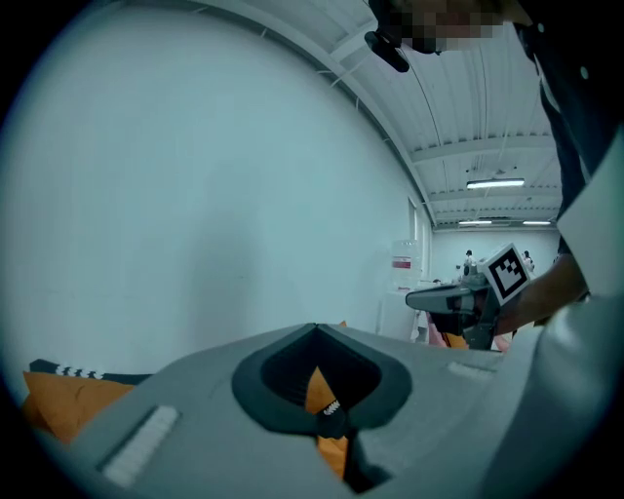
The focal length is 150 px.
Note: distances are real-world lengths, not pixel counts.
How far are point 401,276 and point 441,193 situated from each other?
3133mm

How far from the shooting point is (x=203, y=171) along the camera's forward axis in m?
0.417

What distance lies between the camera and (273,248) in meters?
0.619

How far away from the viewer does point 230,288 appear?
0.497m

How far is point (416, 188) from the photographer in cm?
263.3

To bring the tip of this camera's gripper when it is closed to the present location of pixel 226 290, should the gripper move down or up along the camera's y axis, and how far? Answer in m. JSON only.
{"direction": "down", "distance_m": 0.096}

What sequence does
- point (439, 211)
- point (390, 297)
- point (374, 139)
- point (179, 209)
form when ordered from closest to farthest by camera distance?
point (179, 209) < point (390, 297) < point (374, 139) < point (439, 211)

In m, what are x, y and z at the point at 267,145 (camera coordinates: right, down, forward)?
(-0.206, -0.482, 0.577)

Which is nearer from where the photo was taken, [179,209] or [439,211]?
[179,209]

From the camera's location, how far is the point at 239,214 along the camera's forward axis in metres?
0.519

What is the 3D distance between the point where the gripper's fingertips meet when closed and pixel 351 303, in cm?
98.9

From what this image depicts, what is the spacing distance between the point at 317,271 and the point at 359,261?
422mm

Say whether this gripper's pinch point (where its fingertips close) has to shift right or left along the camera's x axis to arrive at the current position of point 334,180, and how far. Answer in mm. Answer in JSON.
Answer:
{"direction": "right", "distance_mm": 134}

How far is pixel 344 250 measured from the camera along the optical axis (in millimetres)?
941

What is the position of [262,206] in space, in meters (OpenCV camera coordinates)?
(-0.208, -0.186, 0.583)

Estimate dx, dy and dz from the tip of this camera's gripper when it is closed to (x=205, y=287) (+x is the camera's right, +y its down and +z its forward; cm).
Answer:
(-38.0, 7.4, 32.7)

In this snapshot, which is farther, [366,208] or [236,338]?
[366,208]

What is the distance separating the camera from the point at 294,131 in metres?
0.670

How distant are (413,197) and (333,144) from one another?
273.0 centimetres

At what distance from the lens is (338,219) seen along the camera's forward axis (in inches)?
35.55

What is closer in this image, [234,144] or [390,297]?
[234,144]

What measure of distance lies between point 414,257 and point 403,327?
59.5cm

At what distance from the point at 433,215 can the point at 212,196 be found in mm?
5219

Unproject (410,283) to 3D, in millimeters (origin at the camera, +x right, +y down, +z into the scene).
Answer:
(817, 272, 1077)

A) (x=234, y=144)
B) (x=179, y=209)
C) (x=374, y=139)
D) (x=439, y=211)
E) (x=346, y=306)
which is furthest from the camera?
(x=439, y=211)

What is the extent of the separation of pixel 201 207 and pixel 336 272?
764 mm

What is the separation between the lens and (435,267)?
4.334 meters
